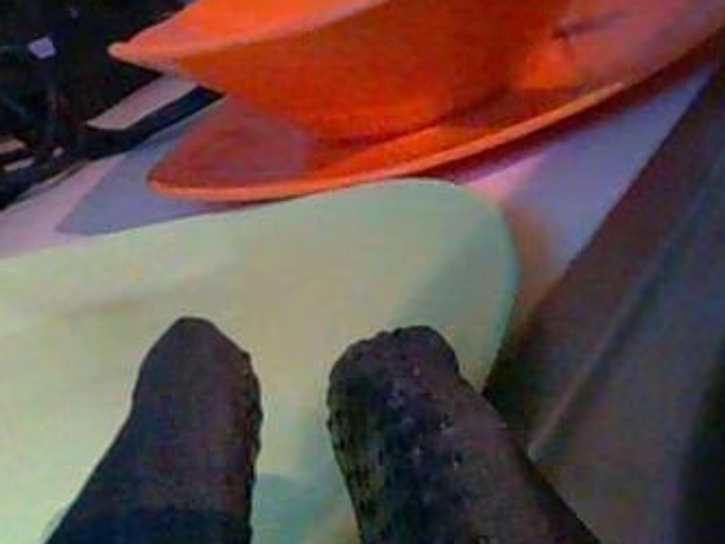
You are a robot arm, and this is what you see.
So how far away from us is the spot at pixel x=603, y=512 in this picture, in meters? 0.132 meters
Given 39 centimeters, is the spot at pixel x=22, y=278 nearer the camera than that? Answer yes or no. yes
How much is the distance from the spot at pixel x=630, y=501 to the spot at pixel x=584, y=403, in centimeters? 2.2 centimeters
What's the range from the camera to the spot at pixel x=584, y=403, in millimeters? 153 millimeters
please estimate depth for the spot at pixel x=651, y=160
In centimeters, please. 23.0 centimeters
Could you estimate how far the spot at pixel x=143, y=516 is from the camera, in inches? 2.6 inches
